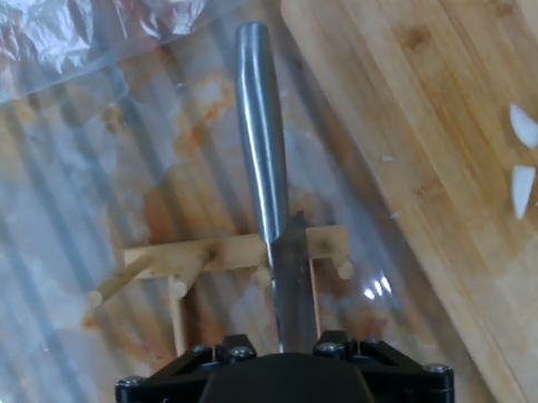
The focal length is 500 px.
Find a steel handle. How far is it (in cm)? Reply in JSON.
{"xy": [258, 94], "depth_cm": 26.7}
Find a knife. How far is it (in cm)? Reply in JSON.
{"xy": [280, 228], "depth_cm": 27.6}
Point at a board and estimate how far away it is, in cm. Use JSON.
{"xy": [425, 65], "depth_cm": 34.4}
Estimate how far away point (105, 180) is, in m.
0.366
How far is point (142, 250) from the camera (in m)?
0.360
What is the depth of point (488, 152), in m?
0.348
